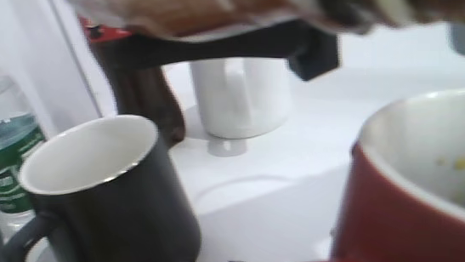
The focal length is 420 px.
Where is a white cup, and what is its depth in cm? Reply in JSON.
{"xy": [244, 94], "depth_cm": 32.2}
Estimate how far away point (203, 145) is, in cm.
35.9
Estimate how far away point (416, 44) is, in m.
0.41
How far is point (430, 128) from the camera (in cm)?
10.2
